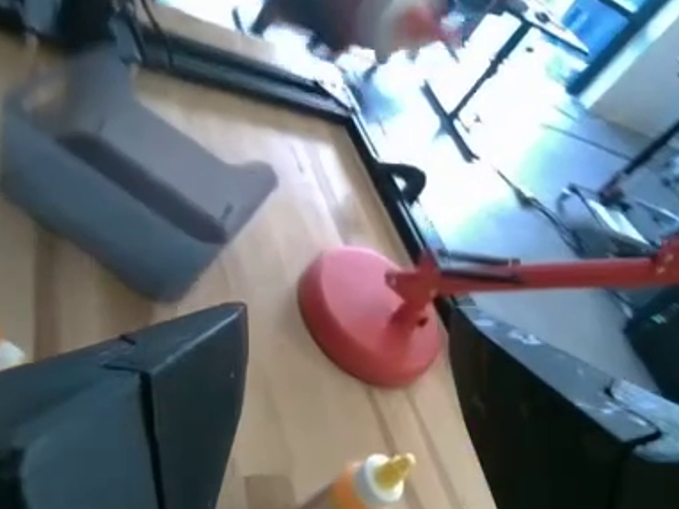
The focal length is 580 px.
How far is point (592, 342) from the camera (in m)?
2.575
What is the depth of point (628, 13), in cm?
438.6
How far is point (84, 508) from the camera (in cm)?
4.5
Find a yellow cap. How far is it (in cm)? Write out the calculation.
Location: (391, 474)
Opposite edges: (378, 483), (414, 457)
Apparent size = √((414 − 378)² + (483 − 457)²) = 44 px
Real size ≈ 2.5 cm
Distance = focal length × real size ÷ apparent size = 580 × 2.5 ÷ 44 = 33.0 cm
